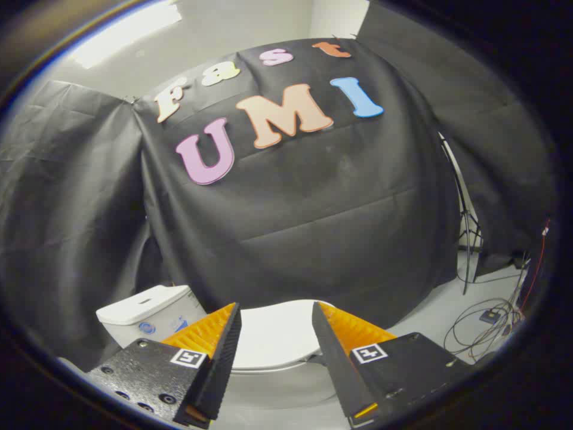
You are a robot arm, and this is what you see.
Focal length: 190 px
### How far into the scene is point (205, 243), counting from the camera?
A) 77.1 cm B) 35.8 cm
A

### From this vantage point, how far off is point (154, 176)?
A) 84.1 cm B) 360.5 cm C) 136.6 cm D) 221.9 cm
A

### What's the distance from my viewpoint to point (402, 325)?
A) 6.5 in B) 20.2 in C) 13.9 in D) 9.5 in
B

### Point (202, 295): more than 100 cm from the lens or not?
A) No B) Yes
A

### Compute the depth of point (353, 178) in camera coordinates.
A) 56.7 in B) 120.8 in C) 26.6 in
C

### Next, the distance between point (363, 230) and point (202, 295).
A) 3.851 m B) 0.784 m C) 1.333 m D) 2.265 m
B

